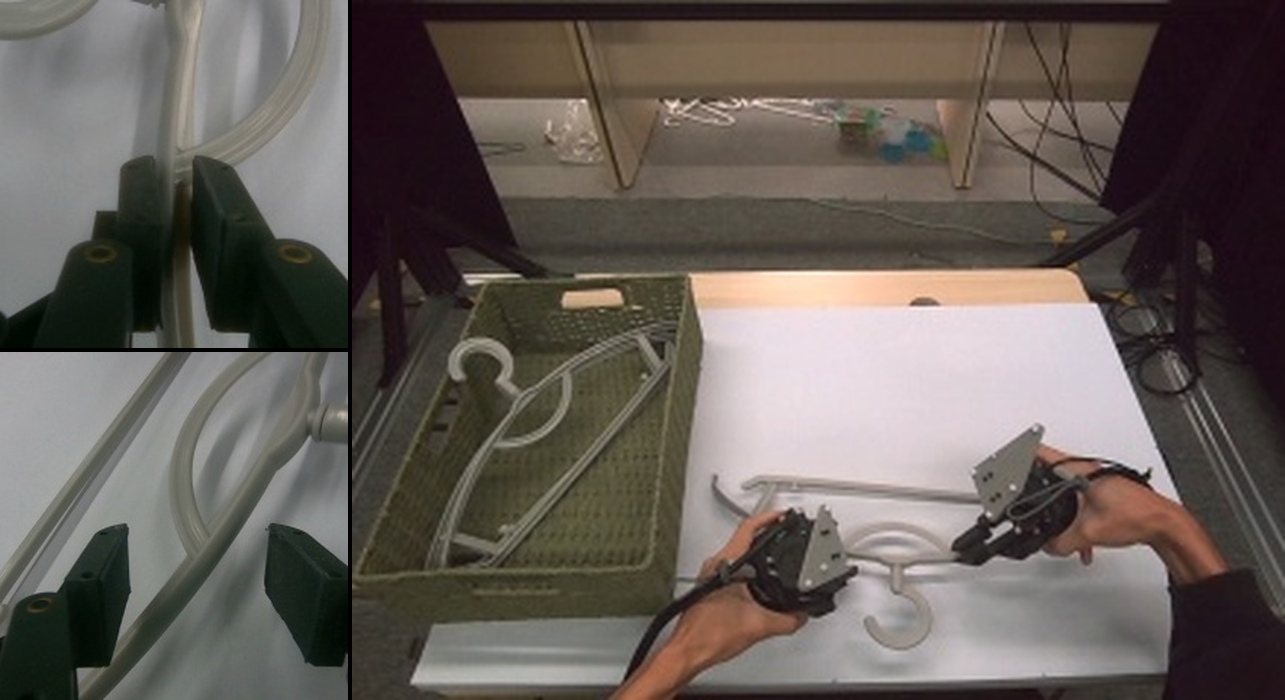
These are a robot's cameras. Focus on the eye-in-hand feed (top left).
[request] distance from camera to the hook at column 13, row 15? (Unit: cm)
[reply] 9.4 cm
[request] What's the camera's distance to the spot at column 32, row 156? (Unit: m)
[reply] 0.138 m
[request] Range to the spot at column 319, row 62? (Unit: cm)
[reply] 12.9 cm
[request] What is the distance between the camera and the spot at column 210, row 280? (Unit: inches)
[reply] 3.2 in
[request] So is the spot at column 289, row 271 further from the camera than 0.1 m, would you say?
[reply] No
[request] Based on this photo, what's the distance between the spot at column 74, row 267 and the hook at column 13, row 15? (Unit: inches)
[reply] 2.6 in
